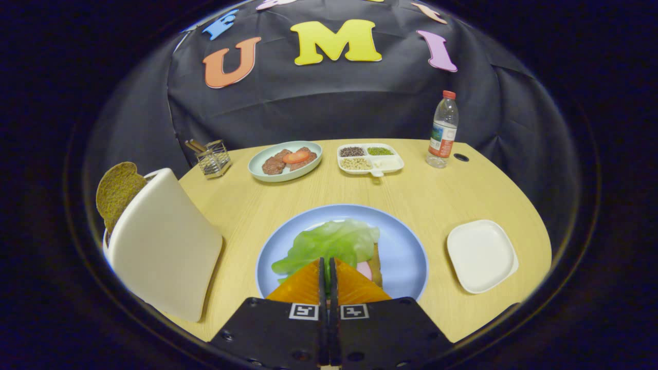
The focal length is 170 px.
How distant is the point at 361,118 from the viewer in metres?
0.63

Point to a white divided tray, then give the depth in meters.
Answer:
[370,158], 0.406 meters

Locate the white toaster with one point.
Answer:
[164,246]

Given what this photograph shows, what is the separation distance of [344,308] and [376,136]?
0.73m

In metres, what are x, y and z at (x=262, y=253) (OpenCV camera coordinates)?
(-0.090, 0.095, 0.182)

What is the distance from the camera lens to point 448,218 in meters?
0.24

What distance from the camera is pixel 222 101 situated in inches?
20.51

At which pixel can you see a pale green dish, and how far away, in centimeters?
(285, 160), 41.7 centimeters

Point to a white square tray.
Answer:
[482, 255]

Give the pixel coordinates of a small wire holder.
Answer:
(213, 158)

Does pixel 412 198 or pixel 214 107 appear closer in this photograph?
pixel 412 198

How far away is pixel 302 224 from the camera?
24.0 cm

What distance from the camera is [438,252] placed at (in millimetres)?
186

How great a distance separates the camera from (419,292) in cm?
12.2

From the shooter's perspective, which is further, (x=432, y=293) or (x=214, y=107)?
(x=214, y=107)

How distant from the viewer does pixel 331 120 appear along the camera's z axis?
0.64 m

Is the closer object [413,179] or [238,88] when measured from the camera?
[413,179]

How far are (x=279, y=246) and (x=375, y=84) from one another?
27.84 inches

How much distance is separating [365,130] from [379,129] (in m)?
0.06

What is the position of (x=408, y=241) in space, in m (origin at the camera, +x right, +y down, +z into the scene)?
(0.099, 0.080, 0.192)

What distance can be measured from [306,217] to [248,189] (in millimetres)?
203

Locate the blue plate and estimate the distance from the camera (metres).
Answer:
(401, 241), 0.199 metres

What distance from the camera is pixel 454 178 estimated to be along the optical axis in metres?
0.34
